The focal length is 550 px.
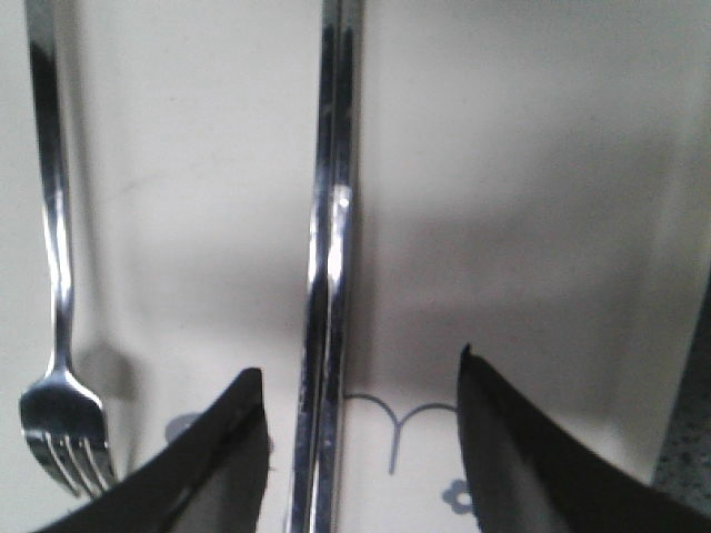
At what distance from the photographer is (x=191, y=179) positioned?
143 mm

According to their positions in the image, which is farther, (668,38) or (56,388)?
(56,388)

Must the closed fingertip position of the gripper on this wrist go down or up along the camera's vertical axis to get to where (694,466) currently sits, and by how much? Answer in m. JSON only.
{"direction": "down", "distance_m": 0.024}

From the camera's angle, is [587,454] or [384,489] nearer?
[587,454]

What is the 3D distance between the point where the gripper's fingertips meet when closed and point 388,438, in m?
0.04

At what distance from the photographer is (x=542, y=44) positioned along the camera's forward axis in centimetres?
12.6

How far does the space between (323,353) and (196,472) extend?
0.07m

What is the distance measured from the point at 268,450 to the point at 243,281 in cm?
5.3

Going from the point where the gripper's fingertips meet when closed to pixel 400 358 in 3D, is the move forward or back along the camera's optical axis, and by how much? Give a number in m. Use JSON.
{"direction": "forward", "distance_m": 0.031}

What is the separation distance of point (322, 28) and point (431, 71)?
0.03 metres

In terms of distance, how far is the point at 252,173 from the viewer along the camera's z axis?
5.55 inches

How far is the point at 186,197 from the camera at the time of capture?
0.473 ft

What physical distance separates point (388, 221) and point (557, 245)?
1.66 inches

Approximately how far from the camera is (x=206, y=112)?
0.455 feet

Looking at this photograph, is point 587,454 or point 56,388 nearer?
point 587,454

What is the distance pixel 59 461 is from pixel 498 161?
0.14 metres

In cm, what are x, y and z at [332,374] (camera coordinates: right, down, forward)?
(-0.5, 3.3, 14.9)

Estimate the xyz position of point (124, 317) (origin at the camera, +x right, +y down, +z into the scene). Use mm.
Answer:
(-63, 18, 154)

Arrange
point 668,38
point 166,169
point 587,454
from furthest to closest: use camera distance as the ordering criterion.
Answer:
point 166,169
point 668,38
point 587,454

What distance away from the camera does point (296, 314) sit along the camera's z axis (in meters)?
0.15

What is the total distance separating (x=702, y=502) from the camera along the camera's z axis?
0.15m

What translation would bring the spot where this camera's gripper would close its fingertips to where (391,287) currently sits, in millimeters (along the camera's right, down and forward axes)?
(7, -23, 27)

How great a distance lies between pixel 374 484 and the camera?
157mm

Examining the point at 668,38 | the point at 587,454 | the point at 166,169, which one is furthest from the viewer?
the point at 166,169

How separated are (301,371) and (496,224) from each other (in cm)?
6.5

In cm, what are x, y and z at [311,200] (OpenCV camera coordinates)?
(-1.0, -1.4, 14.1)

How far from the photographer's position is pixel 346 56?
13.1 centimetres
